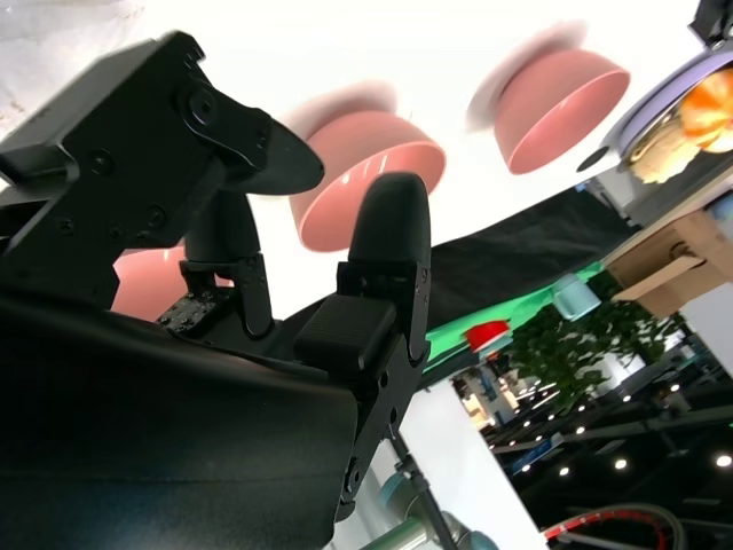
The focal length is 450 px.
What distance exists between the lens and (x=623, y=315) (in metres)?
4.08

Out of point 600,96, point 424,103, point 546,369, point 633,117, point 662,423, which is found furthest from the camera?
point 662,423

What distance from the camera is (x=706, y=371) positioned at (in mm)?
4710

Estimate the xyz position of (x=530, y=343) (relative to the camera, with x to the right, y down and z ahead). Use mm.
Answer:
(1436, 581, 4024)

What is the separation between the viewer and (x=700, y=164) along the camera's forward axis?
1.73 m

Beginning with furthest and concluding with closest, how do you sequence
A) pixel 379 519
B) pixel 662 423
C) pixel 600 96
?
pixel 662 423, pixel 379 519, pixel 600 96

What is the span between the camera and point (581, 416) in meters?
5.46

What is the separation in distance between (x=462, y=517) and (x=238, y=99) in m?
2.14

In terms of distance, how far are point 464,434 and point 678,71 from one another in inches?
71.50

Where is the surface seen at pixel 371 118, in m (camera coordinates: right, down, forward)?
(0.001, -0.108, 0.307)

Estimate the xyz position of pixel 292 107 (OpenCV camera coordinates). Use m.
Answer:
(-0.048, -0.107, 0.283)

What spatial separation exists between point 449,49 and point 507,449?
602.6 cm

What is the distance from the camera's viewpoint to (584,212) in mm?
1055

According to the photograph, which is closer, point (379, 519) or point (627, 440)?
point (379, 519)

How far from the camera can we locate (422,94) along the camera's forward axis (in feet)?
1.12

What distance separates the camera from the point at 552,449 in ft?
18.06

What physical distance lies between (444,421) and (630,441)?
4.01 metres

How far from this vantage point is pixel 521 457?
5.55 meters

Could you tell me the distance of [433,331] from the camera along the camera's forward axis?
93.9 cm

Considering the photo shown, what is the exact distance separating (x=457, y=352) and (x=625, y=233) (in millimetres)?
521

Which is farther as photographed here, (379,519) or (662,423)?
(662,423)

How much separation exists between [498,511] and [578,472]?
3.98 metres
